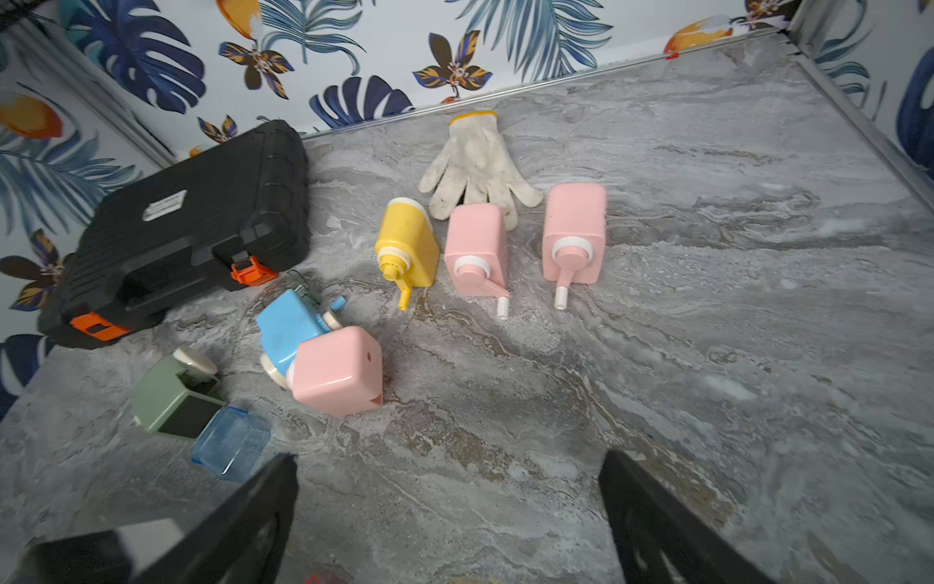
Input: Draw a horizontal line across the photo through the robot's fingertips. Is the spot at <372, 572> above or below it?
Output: below
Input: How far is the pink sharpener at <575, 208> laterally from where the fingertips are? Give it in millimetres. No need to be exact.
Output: right by 112 millimeters
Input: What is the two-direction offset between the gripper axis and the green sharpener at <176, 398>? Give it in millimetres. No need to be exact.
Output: left by 285 millimeters / down by 159 millimeters
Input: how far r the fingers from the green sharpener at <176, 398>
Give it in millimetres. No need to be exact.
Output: 377 millimeters
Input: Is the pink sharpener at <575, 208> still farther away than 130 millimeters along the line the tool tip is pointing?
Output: yes
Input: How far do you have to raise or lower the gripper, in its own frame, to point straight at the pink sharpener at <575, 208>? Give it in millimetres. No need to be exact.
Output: up by 12 millimeters
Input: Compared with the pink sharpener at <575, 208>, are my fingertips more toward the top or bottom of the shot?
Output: bottom
